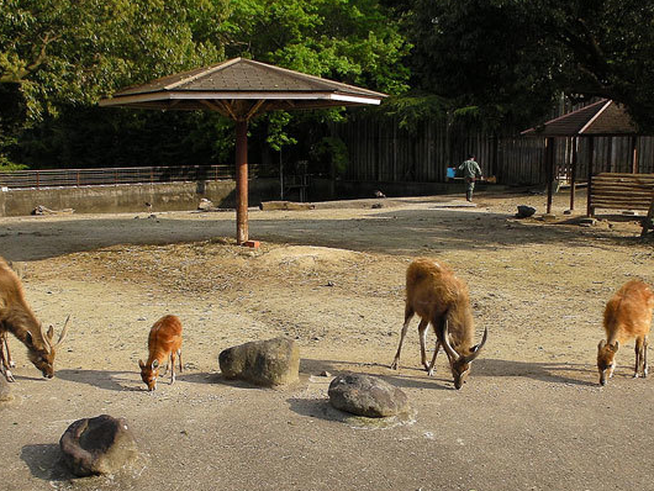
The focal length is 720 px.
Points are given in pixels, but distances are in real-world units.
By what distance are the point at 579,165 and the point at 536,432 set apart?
27096 millimetres

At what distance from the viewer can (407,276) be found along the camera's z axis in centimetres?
769

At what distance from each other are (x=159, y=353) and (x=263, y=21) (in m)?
24.4

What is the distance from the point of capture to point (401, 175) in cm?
3341

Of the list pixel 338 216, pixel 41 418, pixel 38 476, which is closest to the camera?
pixel 38 476

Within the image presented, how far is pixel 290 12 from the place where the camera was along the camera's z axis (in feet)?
93.6

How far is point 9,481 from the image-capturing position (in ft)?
16.1

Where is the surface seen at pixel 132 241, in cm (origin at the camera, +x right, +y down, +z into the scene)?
(-434, -10, 1600)

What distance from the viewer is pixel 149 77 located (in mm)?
15114

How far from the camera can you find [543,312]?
10.1 meters

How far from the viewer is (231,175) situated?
107 feet

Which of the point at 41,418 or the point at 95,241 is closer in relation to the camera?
the point at 41,418

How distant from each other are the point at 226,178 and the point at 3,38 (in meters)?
19.7

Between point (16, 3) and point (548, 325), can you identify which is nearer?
point (548, 325)

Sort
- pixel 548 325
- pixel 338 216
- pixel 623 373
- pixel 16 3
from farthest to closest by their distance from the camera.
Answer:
1. pixel 338 216
2. pixel 16 3
3. pixel 548 325
4. pixel 623 373

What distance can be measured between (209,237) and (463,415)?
35.7ft

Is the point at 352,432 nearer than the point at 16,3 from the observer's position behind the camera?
Yes

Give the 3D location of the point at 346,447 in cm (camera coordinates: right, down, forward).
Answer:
(15, 155, 556)

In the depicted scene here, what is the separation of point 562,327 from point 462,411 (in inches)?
141

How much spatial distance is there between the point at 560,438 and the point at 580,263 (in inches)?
338

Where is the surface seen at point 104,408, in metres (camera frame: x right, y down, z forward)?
(-1.91, 1.40, 6.14)

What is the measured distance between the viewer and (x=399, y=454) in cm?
544

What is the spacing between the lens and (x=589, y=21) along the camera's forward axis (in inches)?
620
